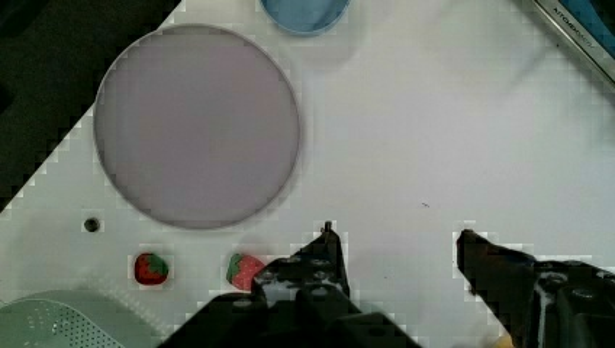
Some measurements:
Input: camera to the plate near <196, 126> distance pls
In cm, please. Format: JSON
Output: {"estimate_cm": 51.1}
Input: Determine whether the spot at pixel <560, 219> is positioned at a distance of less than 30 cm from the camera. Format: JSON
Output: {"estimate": false}
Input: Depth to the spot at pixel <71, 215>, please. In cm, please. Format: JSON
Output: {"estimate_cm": 51.5}
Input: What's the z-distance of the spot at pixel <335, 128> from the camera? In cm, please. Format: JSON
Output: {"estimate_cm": 53.3}
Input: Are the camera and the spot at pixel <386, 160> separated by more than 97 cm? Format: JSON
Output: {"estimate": false}
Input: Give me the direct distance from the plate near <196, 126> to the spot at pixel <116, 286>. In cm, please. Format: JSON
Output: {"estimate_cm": 20.9}
